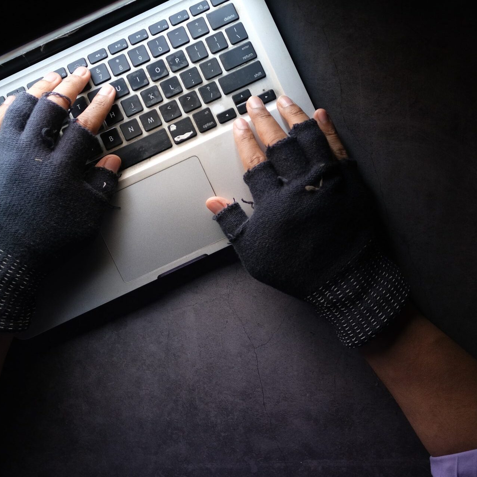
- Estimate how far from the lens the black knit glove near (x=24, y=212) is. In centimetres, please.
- 48.8cm.
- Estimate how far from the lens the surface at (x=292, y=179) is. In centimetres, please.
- 51.2cm.
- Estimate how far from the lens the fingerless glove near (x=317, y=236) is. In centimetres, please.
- 49.6cm.
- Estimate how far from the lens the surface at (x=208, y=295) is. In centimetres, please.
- 57.7cm.
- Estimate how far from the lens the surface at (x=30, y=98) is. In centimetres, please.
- 49.3cm.
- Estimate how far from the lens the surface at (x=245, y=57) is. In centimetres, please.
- 50.3cm.
